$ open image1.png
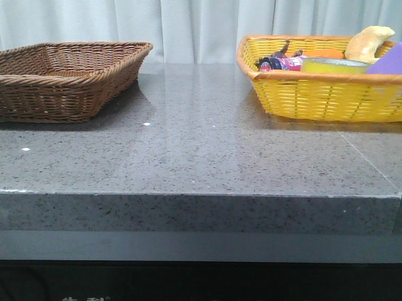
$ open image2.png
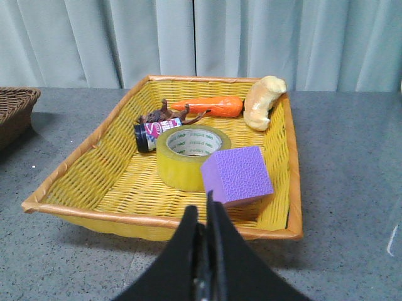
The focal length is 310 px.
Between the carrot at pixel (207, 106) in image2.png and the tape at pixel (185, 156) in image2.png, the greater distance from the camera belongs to the carrot.
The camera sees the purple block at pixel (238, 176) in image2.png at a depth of 354 millimetres.
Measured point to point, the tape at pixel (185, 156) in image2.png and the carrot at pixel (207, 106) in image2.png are 209 millimetres apart.
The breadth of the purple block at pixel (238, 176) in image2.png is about 82 millimetres.
